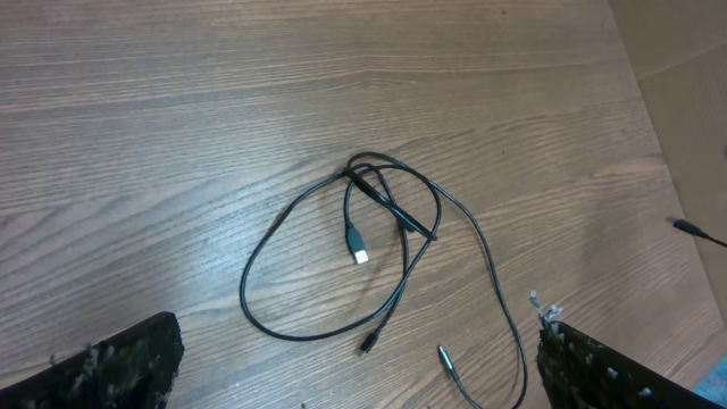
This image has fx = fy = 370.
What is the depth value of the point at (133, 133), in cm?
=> 36
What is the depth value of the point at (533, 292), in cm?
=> 54
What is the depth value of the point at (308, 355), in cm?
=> 39
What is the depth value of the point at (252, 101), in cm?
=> 41
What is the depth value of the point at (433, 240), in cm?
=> 48
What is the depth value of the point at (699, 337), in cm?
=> 71
